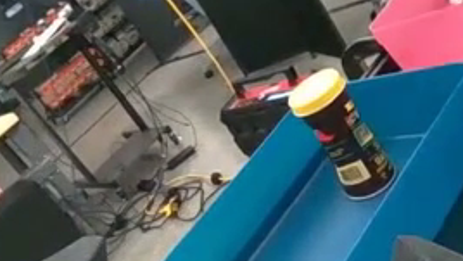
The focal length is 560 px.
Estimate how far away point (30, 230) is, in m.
2.66
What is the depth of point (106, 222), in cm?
322.8
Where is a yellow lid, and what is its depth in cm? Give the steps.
Location: (320, 89)
Opposite edges: (292, 111), (339, 73)
Apparent size = √((339 − 292)² + (111 − 73)²) = 60 px
Actual size ≈ 5.0 cm
Distance = focal length × actual size ÷ apparent size = 560 × 5.0 ÷ 60 = 46.7 cm
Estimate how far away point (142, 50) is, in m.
5.79
